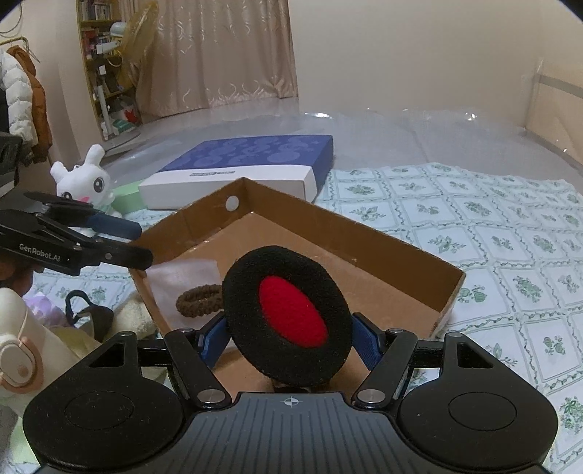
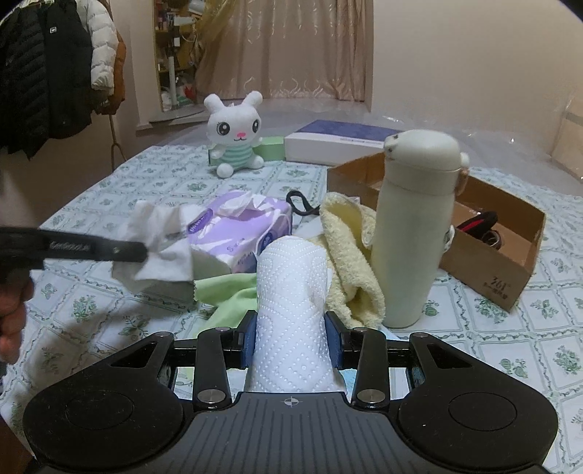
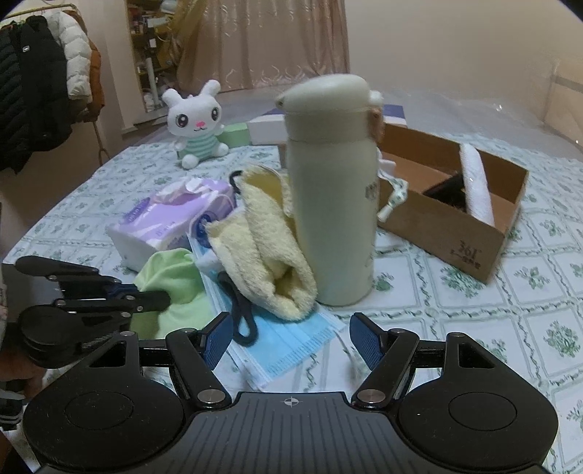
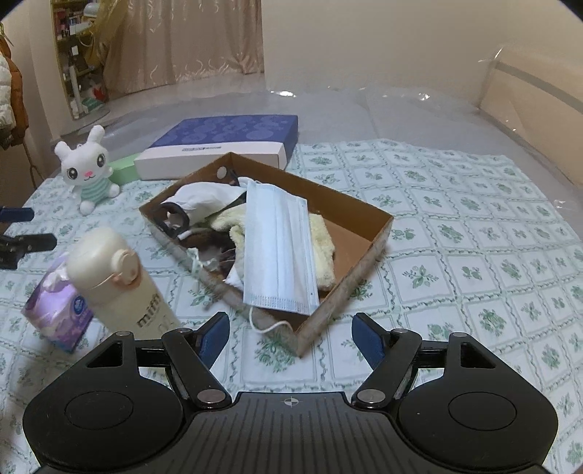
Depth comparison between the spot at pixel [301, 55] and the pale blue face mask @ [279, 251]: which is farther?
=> The spot at pixel [301, 55], I'd say.
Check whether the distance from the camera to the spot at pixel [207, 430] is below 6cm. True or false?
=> True
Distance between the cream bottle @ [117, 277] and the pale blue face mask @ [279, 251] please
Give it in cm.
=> Roughly 17.3cm.
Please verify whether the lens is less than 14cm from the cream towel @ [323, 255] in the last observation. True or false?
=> False
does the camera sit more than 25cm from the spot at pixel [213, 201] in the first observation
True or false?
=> True
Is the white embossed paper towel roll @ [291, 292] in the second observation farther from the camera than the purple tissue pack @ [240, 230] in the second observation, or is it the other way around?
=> The purple tissue pack, by depth.
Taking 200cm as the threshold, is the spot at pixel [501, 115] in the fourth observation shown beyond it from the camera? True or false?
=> False
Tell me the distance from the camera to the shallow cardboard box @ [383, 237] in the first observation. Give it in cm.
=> Estimated at 25.5cm.
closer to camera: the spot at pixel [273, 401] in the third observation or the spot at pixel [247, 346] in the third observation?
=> Looks like the spot at pixel [273, 401] in the third observation.
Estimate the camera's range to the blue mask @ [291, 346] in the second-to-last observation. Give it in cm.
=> About 20.7cm.
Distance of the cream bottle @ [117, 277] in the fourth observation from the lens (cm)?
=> Roughly 16.9cm from the viewpoint.
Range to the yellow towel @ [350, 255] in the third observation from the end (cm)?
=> Close to 23.5cm.
